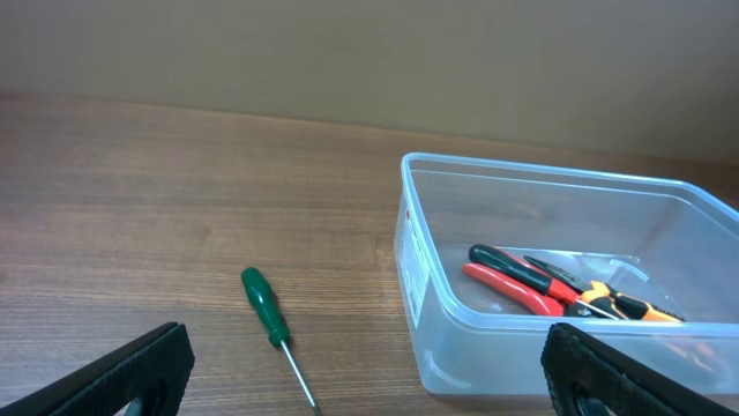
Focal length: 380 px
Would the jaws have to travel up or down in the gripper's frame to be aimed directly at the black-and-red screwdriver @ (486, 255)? down
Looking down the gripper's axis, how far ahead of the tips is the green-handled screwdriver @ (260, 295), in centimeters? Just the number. 15.8
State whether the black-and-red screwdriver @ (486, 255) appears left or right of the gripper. right
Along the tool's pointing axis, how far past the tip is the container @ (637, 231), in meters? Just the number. 0.279
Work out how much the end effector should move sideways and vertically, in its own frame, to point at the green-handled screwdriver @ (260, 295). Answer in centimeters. 8.4 left, 11.4 down
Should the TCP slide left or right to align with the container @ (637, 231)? right
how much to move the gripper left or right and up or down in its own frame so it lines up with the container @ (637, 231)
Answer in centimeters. 28.8 right, 12.6 down
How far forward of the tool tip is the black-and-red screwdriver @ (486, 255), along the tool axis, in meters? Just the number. 0.227
